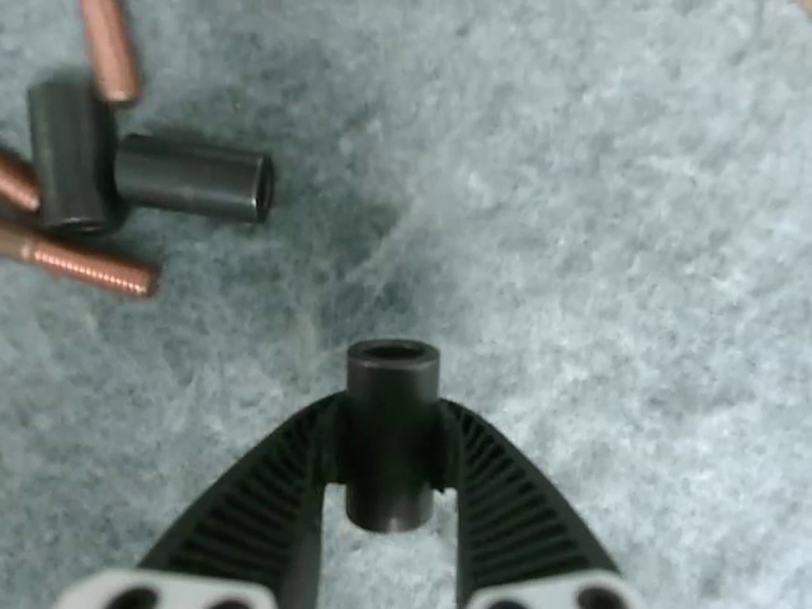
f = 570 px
(1) What gripper opening do I need for the dark metal sleeve near <175, 176>?
Solution: That'd be about 1.6cm.
(2) The copper bolt near <111, 51> from the dark metal sleeve near <175, 176>, distance?
Solution: I'd say 3.9cm.
